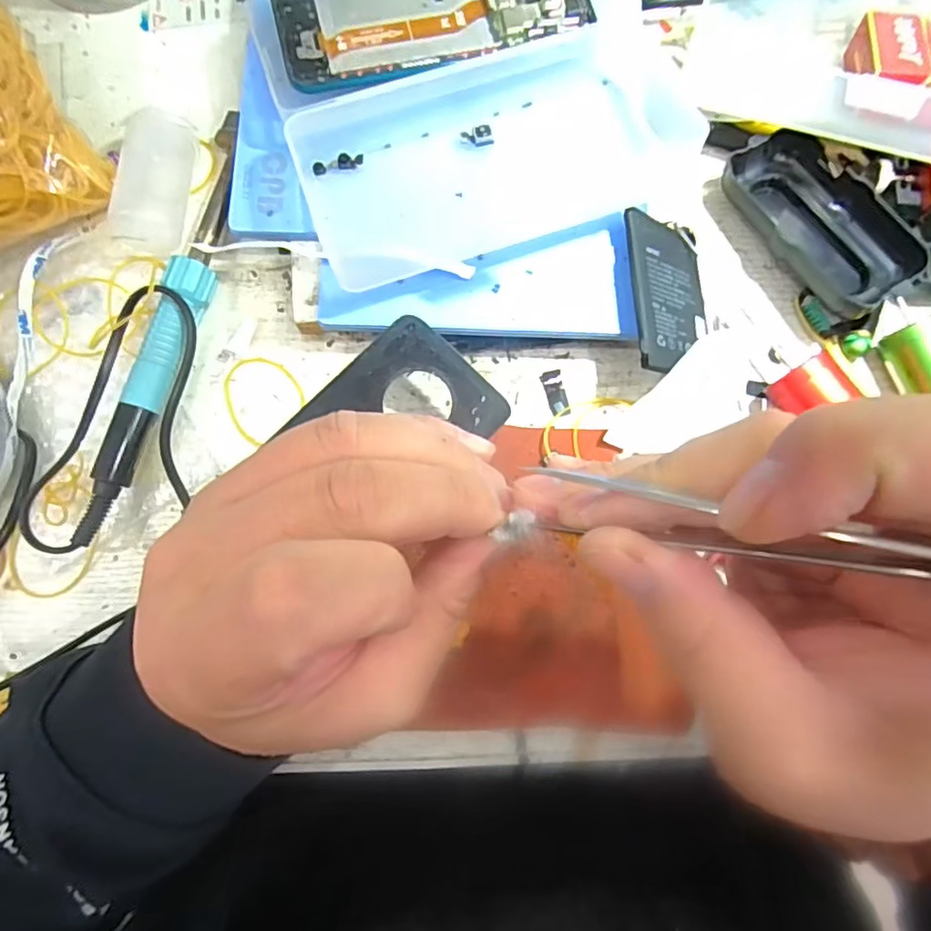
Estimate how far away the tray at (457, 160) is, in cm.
28.8
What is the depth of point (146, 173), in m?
0.294
